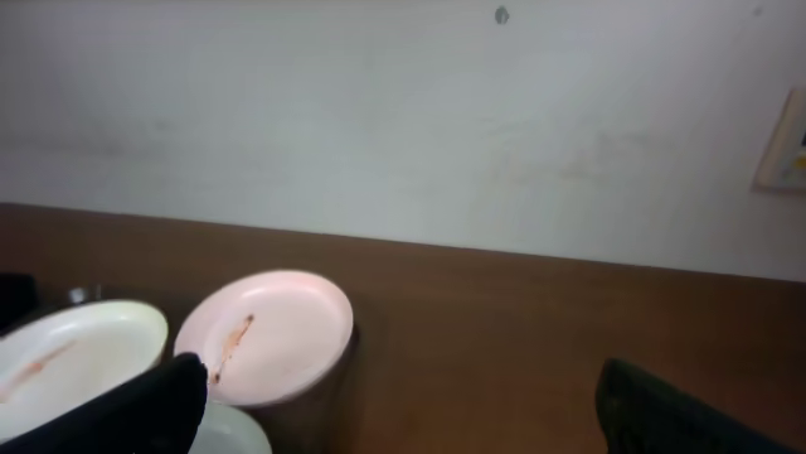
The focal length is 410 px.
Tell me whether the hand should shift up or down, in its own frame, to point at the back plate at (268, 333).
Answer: down
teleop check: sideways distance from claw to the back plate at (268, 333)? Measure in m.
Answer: left 0.149 m
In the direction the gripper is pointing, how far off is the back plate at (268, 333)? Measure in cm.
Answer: 29.6 cm
